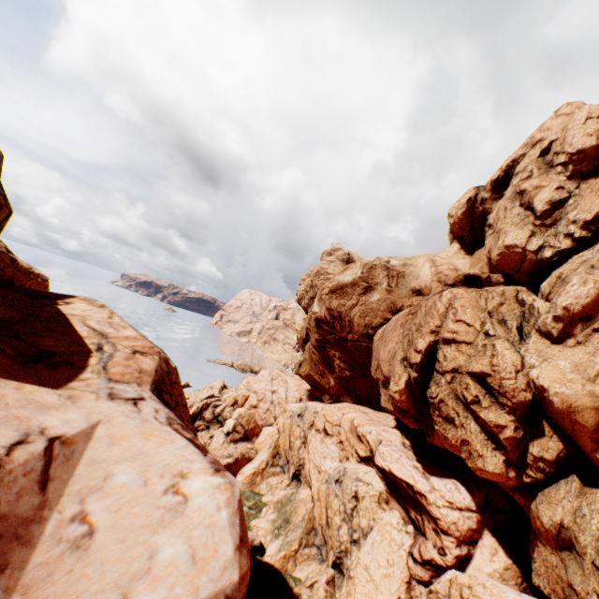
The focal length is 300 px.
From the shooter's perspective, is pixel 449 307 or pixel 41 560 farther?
pixel 449 307

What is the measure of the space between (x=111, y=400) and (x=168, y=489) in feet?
12.1

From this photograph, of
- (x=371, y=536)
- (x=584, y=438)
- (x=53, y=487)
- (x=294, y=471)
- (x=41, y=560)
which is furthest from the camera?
(x=294, y=471)

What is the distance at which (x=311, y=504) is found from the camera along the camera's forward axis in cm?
2244

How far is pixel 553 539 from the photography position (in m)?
11.2

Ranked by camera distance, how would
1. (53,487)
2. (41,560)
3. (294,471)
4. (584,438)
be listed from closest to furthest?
(41,560) → (53,487) → (584,438) → (294,471)

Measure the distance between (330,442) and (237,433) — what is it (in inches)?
544

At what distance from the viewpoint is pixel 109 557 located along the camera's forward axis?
248 inches

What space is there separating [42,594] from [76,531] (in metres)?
1.07

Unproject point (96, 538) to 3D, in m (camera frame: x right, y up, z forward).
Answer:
(-4.36, -5.14, 6.44)

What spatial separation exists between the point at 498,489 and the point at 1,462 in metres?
20.5

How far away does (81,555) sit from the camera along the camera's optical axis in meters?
6.09

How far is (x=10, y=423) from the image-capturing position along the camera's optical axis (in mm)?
6941

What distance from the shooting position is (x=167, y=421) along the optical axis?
10.3m

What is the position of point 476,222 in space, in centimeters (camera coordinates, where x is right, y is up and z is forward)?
(1330, 579, 2245)

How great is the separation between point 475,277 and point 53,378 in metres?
20.3

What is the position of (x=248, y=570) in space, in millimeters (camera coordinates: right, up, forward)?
(-1315, -6983, 7719)

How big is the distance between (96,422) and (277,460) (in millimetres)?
27580

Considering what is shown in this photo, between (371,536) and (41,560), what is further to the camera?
(371,536)

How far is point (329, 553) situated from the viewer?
1927cm

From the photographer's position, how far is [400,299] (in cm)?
2461

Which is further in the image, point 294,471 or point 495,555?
point 294,471

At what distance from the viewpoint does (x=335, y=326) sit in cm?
2820
